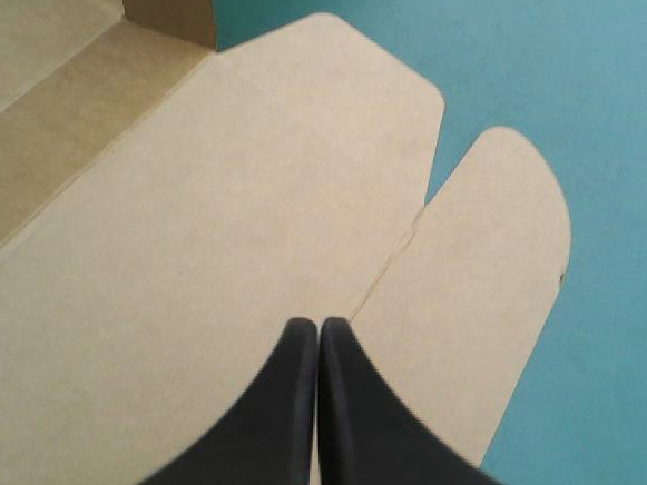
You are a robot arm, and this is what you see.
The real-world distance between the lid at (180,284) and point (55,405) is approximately 8.7 cm.
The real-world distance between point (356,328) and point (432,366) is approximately 4.9 cm.
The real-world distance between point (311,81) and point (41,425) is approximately 27.7 cm.
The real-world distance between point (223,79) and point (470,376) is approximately 25.5 cm.
